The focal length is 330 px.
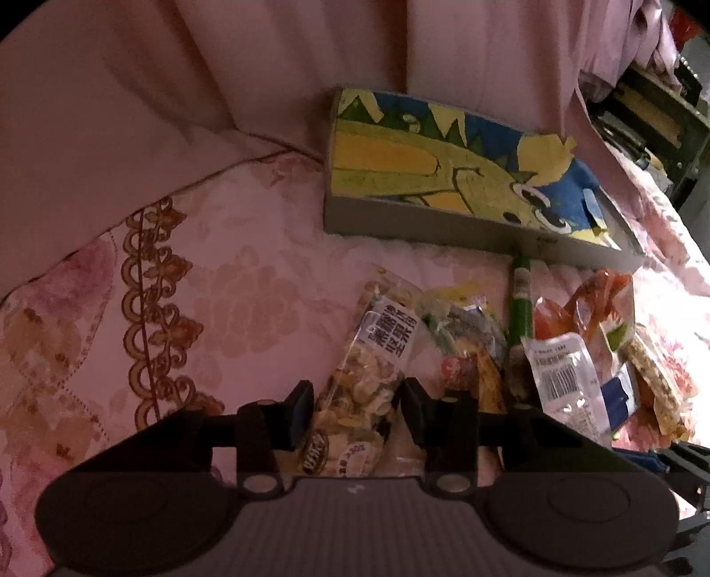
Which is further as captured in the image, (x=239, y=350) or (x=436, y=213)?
(x=436, y=213)

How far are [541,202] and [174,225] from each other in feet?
1.253

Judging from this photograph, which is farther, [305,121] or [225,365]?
[305,121]

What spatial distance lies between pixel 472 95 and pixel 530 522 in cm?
48.5

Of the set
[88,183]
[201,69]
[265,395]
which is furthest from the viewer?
[201,69]

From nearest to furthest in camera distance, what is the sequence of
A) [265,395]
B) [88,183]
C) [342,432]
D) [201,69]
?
[342,432]
[265,395]
[88,183]
[201,69]

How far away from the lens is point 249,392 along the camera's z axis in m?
0.163

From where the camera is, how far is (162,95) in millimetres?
244

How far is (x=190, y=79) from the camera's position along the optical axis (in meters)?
0.238

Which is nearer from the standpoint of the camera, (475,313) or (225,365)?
(225,365)

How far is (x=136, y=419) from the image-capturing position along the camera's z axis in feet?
0.453

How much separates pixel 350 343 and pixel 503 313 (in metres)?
0.131

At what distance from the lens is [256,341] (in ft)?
0.593

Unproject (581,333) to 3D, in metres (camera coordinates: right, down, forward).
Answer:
(0.166, 0.019, 0.202)

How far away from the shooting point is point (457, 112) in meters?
0.383

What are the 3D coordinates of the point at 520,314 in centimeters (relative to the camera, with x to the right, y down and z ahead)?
(11.3, 0.5, 20.9)

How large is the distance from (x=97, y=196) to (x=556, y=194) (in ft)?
1.667

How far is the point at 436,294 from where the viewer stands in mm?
220

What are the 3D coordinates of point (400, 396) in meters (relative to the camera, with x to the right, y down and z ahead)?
(0.019, 0.041, 0.146)

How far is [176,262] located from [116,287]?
4.6cm

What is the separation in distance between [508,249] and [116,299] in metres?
0.298

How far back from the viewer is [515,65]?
0.323 meters

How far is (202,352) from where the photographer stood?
16.9 cm
